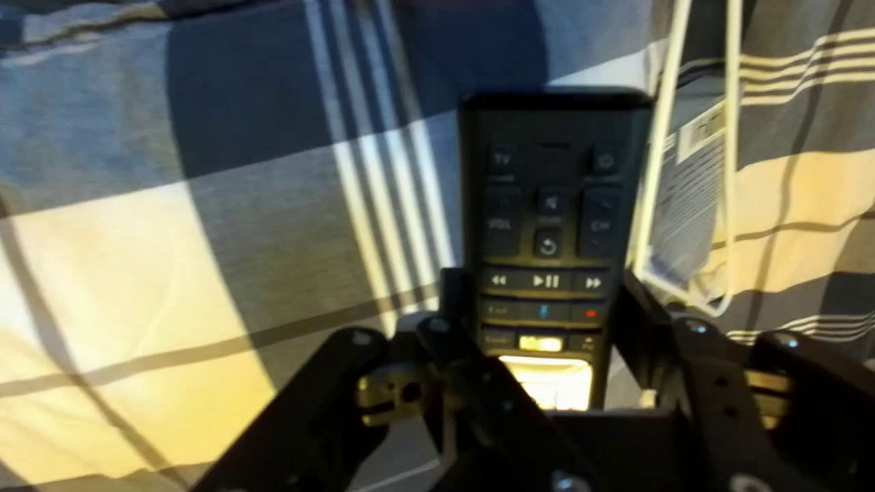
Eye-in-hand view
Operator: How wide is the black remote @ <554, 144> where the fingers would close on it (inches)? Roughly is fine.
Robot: approx. 2 in
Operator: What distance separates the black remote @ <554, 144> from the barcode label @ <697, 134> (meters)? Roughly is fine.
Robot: approx. 0.27 m
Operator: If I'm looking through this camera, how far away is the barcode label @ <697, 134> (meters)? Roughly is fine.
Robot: approx. 0.35 m
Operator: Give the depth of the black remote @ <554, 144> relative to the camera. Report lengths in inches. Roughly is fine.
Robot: approx. 5 in
